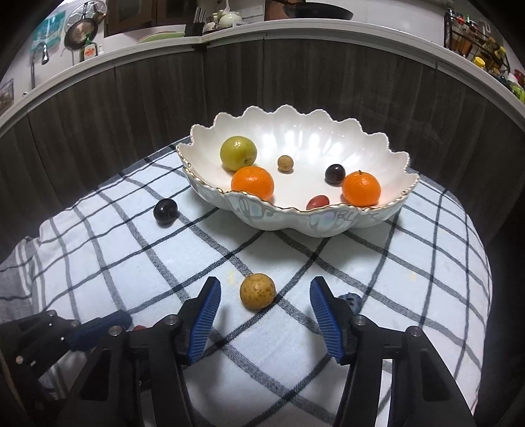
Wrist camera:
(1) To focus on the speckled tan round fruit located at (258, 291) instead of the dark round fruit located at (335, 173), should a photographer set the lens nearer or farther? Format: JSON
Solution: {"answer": "nearer"}
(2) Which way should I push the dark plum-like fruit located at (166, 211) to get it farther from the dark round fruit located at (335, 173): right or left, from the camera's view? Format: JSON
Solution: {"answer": "left"}
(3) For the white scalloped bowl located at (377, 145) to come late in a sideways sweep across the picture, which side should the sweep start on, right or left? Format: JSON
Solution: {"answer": "left"}
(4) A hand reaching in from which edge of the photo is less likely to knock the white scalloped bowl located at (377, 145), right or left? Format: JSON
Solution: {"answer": "left"}
